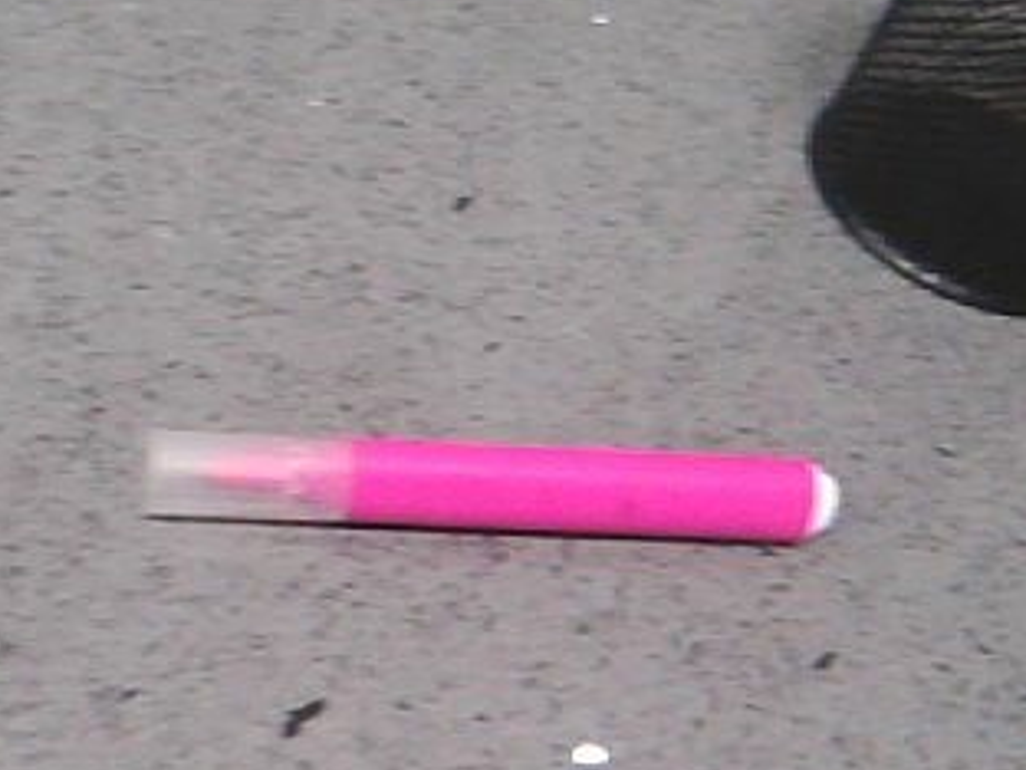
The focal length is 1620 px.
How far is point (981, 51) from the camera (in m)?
0.343
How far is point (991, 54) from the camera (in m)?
0.341
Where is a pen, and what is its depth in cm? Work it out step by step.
Pixel: (202, 475)
Edge pixels: (150, 473), (837, 501)
Apparent span = sqrt((837 - 150)**2 + (501 - 473)**2) = 688 px
Physical span ~ 12.9 cm
Distance from the camera = focal length * physical span / apparent span = 1620 * 12.9 / 688 = 30.4 cm
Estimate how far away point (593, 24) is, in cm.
41.0
